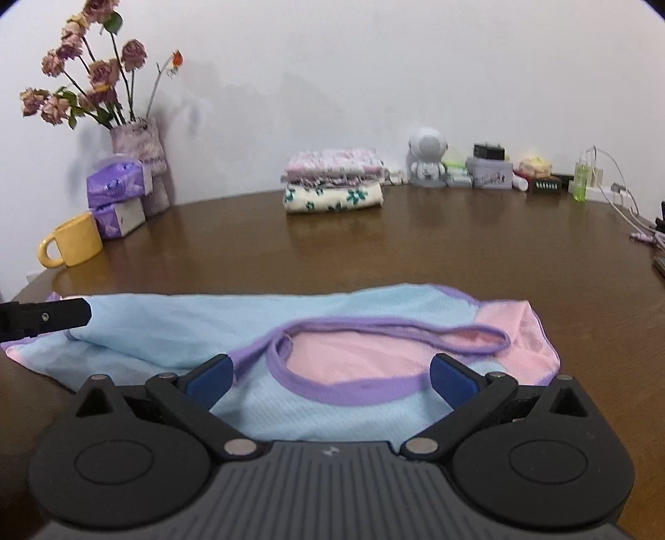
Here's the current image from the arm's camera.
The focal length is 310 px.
Is it the point at [552, 232] or the point at [318, 99] that's closer to the camera?

The point at [552, 232], I think.

Order the point at [384, 148] and the point at [426, 514] by distance to the camera: which is closest?

The point at [426, 514], I think.

Determine the distance from the point at [115, 91] to the point at [552, 232]. I need it in centimeters.

Around 88.2 cm.

At what distance from the camera does the point at [115, 91] appear in centimeters?

45.2 cm or so.

